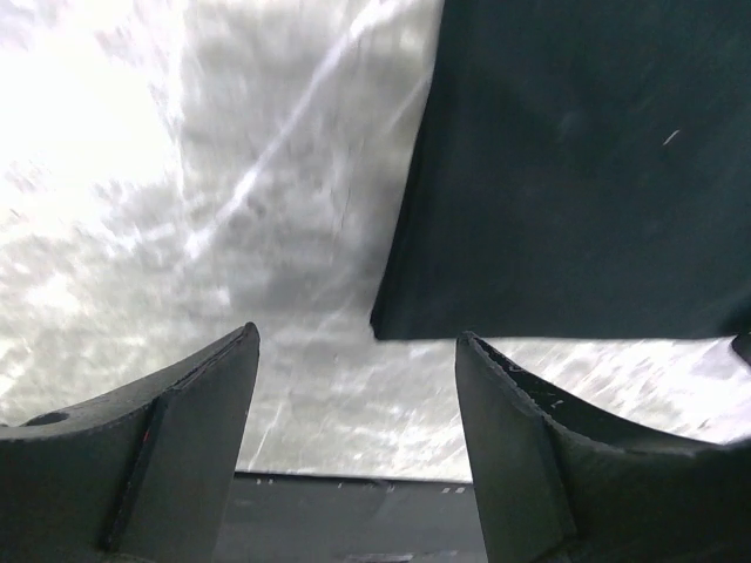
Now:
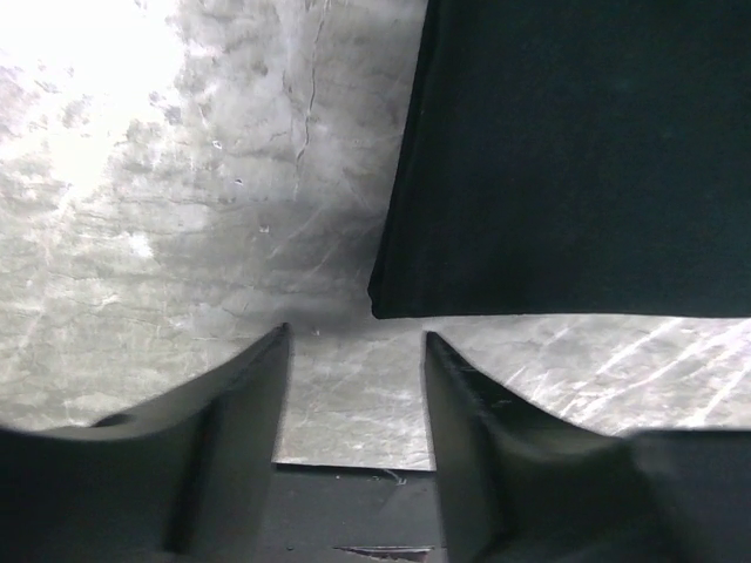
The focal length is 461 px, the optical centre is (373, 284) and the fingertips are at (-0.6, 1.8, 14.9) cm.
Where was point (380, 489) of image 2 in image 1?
[372, 497]
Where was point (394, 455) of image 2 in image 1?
[385, 464]
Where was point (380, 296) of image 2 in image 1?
[382, 329]
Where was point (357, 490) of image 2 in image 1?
[354, 499]
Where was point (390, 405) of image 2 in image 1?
[384, 418]
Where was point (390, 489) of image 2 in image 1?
[380, 497]
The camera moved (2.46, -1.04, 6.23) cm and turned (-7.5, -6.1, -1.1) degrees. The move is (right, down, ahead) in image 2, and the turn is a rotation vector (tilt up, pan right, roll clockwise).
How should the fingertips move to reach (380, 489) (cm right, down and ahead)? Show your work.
Match in image 1: (372, 497)
Lens distortion: small
Corrected for the turn = (372, 497) rotated by (7.5, 6.1, 1.1) degrees = (417, 429)
Shift in y = 429 - 489 = -60 px
Pixels from centre = 429 - 284 = 145 px
Depth = (focal length · move down - pixels from centre · move ahead) / shift = (461 · (-1.04) - 145 · 6.23) / (-60) = (-479.44 - 903.35) / (-60) = -1382.79 / (-60) = 23.0 cm
Right of the camera = (x - centre x) · depth / focal length = (380 - 373) · 23.0 / 461 = 0.3 cm
Down from the camera = (y - centre y) · depth / focal length = (489 - 284) · 23.0 / 461 = 10.2 cm
From the fingertips = (right, down, depth) - fingertips = (0.3, 10.2, 23.0) - (-0.6, 1.8, 14.9) = (0.9, 8.4, 8.1) cm
Between the fingers? no
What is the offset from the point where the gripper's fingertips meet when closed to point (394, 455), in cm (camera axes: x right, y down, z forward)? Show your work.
Match in image 1: (385, 464)
Lens distortion: small
Corrected for the turn = (385, 464) rotated by (7.5, 6.1, 1.1) degrees = (430, 399)
Shift in y = 399 - 455 = -56 px
Pixels from centre = 399 - 284 = 115 px
Depth = (focal length · move down - pixels from centre · move ahead) / shift = (461 · (-1.04) - 115 · 6.23) / (-56) = (-479.44 - 716.45) / (-56) = -1195.89 / (-56) = 21.4 cm
Right of the camera = (x - centre x) · depth / focal length = (394 - 373) · 21.4 / 461 = 1.0 cm
Down from the camera = (y - centre y) · depth / focal length = (455 - 284) · 21.4 / 461 = 7.9 cm
From the fingertips = (right, down, depth) - fingertips = (1.0, 7.9, 21.4) - (-0.6, 1.8, 14.9) = (1.6, 6.1, 6.5) cm
Between the fingers? no
